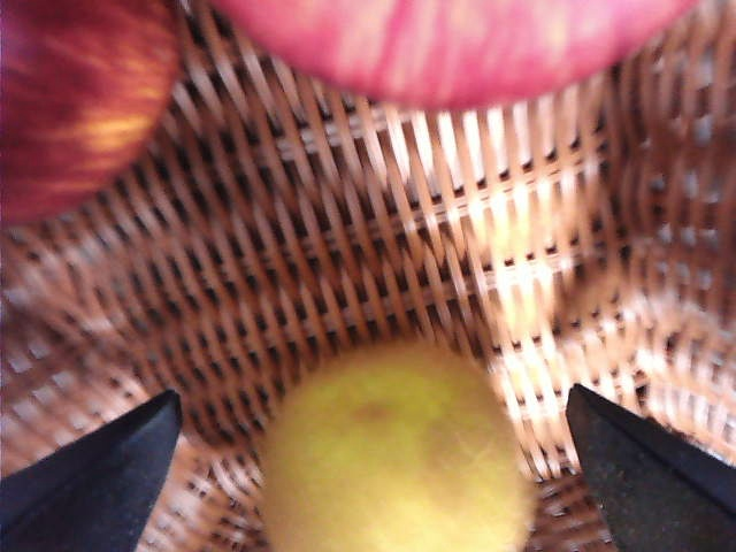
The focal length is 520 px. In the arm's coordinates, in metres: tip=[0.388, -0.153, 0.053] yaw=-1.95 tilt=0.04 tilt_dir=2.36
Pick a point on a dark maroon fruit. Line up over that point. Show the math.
Dark maroon fruit: pixel (69, 97)
Going straight down, the gripper lands at: (380, 402)
Offset right in the image ≈ -0.039 m
Offset up in the image ≈ 0.071 m
Image right, in the arm's axes = (cos(yaw), sin(yaw)) = (cos(-1.95), sin(-1.95)) = (-0.370, -0.929)
Image up, in the arm's axes = (-sin(yaw), cos(yaw)) = (0.929, -0.370)
Move = offset right × image right + offset up × image up = -0.039 × (-0.370, -0.929) + 0.071 × (0.929, -0.370) = (0.080, 0.010) m
New position = tip + move = (0.388, -0.153) + (0.080, 0.010) = (0.468, -0.143) m
Length of the move = √(0.080² + 0.010²) = 0.081 m
Lined up to begin with (within 0.02 m)? 0.081 ≥ 0.02, so no
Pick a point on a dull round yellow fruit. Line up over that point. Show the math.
Dull round yellow fruit: pixel (397, 461)
Going straight down, the gripper lands at: (380, 402)
Offset right in the image ≈ 0.003 m
Offset up in the image ≈ 0.008 m (as if seen from straight overhead; perspective puts the point's pixel below the landing spot)
Image right, in the arm's axes = (cos(yaw), sin(yaw)) = (cos(-1.95), sin(-1.95)) = (-0.370, -0.929)
Image up, in the arm's axes = (-sin(yaw), cos(yaw)) = (0.929, -0.370)
Move = offset right × image right + offset up × image up = 0.003 × (-0.370, -0.929) + 0.008 × (0.929, -0.370) = (0.006, -0.006) m
New position = tip + move = (0.388, -0.153) + (0.006, -0.006) = (0.394, -0.159) m
Length of the move = √(0.006² + (-0.006)²) = 0.008 m
Lined up to begin with (within 0.02 m)? 0.008 < 0.02, so yes
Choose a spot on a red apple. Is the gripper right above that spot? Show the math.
Red apple: pixel (460, 39)
Going straight down, the gripper lands at: (380, 402)
Offset right in the image ≈ 0.008 m
Offset up in the image ≈ 0.076 m
Image right, in the arm's axes = (cos(yaw), sin(yaw)) = (cos(-1.95), sin(-1.95)) = (-0.370, -0.929)
Image up, in the arm's axes = (-sin(yaw), cos(yaw)) = (0.929, -0.370)
Move = offset right × image right + offset up × image up = 0.008 × (-0.370, -0.929) + 0.076 × (0.929, -0.370) = (0.068, -0.036) m
New position = tip + move = (0.388, -0.153) + (0.068, -0.036) = (0.456, -0.189) m
Length of the move = √(0.068² + (-0.036)²) = 0.077 m
Lined up (within 0.02 m)? 0.077 ≥ 0.02, so no
